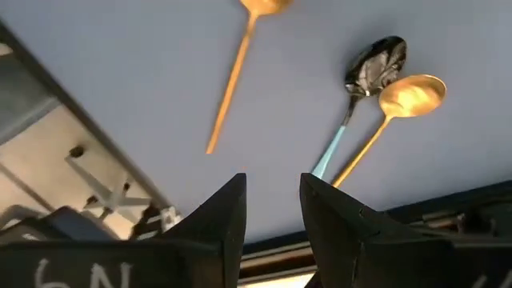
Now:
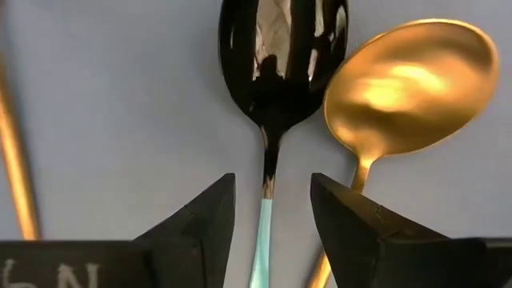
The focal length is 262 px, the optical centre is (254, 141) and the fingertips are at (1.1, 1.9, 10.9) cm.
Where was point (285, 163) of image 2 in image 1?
[357, 110]
